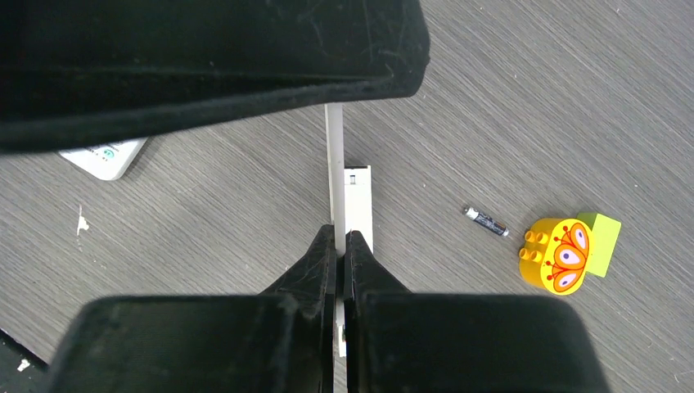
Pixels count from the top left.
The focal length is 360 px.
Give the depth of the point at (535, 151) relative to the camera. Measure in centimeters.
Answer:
The depth is 32.1 cm.
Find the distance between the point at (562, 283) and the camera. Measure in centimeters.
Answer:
The camera is 28.6 cm from the point at (562, 283).
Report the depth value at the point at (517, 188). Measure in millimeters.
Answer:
318 mm, roughly.
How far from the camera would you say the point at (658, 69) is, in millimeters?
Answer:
The camera is 336 mm from the point at (658, 69).
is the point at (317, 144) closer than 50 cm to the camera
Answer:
Yes.
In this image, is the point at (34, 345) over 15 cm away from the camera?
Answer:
Yes.
